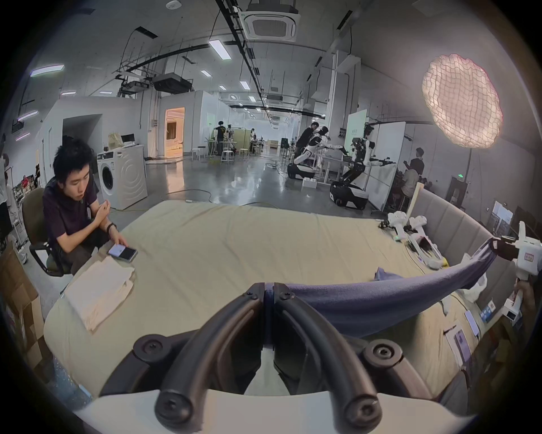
camera-to-pixel column 170, row 190 distance: 2.51 meters.
relative depth pixel column 315, row 82 wrt pixel column 370, row 195: 1.97 meters.
more remote of pixel column 264, row 305 and pixel column 237, row 177: Pixel column 237, row 177.
relative depth pixel column 208, row 131 wrt pixel column 309, row 153: 2.11 meters.
measured distance pixel column 264, row 305 to pixel column 237, row 177: 3.81 meters.
